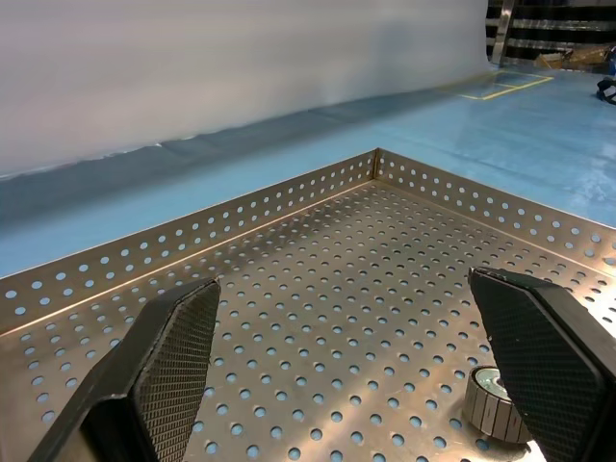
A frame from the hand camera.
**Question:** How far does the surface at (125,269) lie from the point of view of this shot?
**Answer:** 31.1 centimetres

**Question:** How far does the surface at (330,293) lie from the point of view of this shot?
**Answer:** 30.6 centimetres

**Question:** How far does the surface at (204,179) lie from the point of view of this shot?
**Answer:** 49.1 centimetres

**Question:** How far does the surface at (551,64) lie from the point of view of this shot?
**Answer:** 134.4 centimetres

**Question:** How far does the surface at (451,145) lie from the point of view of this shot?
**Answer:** 60.4 centimetres

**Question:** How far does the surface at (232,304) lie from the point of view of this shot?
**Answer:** 29.4 centimetres

